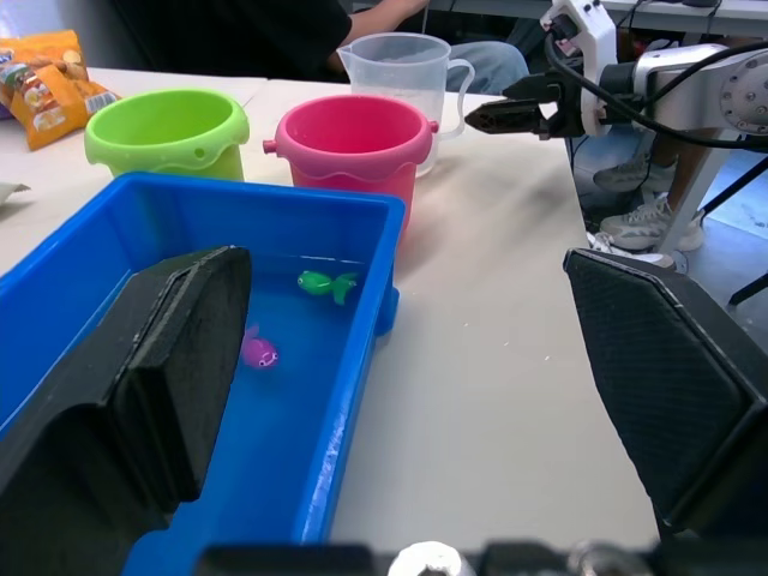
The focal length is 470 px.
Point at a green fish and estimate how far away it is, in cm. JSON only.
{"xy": [313, 282], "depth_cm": 32.2}
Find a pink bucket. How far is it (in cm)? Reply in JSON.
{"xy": [358, 143], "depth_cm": 40.1}
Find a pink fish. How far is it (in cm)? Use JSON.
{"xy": [259, 354], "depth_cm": 28.0}
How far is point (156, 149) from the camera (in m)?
0.320
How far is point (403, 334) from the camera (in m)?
0.312
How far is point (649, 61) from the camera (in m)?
0.378
